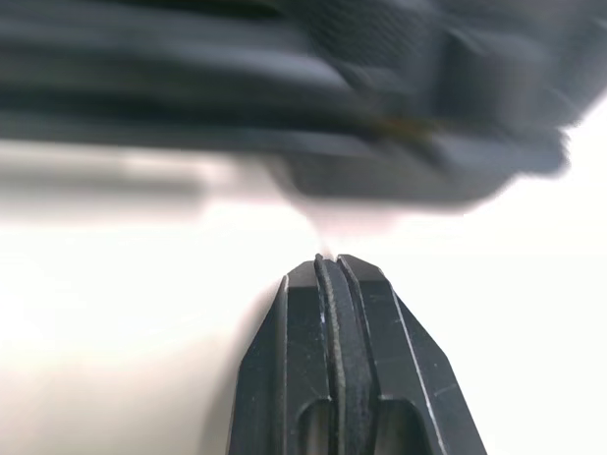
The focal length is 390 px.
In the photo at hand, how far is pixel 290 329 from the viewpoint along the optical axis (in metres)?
0.065

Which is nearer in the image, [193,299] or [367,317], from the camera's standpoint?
[367,317]

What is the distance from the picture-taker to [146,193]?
96 millimetres

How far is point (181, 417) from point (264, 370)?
0.098 ft

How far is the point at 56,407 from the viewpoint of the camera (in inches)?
3.03

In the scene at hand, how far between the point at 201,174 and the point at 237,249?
0.022 metres

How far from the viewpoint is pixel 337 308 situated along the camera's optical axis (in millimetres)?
70

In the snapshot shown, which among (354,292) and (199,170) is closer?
(354,292)

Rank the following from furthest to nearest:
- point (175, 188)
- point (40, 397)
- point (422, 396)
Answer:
point (175, 188) → point (40, 397) → point (422, 396)

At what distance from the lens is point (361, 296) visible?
7.1 cm

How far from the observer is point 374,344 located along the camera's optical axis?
2.48 inches

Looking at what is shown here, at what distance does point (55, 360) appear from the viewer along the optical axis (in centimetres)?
7.9

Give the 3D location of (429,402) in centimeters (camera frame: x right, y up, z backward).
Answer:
(1.9, -2.6, -5.7)

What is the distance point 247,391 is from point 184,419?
0.094 feet

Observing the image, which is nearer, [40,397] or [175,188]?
[40,397]

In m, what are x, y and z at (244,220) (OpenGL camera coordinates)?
(-0.016, 0.002, -0.101)

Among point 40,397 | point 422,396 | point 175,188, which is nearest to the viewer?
point 422,396

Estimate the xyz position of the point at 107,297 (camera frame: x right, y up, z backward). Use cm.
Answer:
(-4.4, -1.6, -8.5)

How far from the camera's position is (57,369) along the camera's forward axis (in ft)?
0.258

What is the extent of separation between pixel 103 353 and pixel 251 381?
39 mm

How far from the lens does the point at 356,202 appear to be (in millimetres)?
112

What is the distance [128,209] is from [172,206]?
0.033 ft

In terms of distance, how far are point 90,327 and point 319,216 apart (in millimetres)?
61
